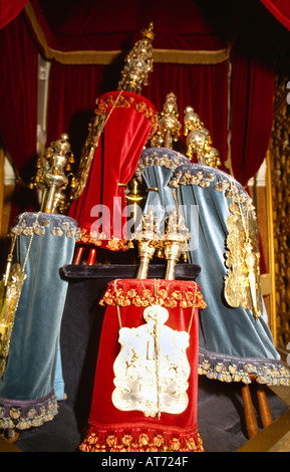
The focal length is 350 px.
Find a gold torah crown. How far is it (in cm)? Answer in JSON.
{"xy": [137, 63], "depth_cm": 177.1}
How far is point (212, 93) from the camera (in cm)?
253.7
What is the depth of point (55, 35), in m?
2.646
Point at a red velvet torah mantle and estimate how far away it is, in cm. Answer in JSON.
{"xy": [135, 422], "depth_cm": 102.0}
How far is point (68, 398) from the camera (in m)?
1.411
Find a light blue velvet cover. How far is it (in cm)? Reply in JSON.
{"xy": [160, 180], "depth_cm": 153.2}
